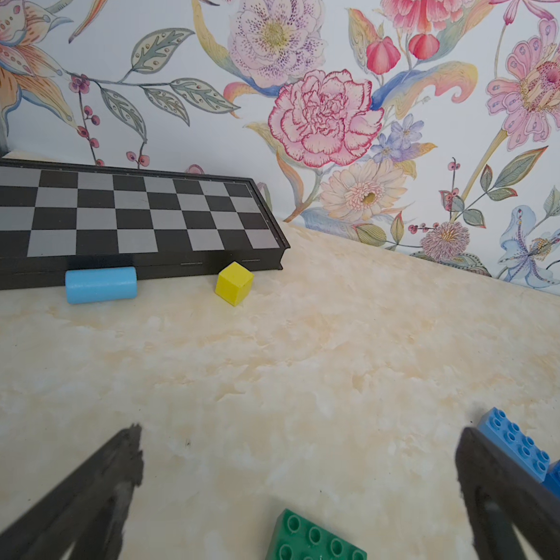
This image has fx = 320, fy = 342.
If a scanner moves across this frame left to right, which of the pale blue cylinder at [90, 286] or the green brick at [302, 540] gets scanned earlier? the pale blue cylinder
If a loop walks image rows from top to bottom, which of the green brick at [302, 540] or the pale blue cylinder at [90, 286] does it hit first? the pale blue cylinder
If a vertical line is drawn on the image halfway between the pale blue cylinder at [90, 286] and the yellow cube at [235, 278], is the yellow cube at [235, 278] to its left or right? right
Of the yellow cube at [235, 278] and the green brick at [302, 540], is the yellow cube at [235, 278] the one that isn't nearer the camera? yes
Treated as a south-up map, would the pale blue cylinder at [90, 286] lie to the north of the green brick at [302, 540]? no
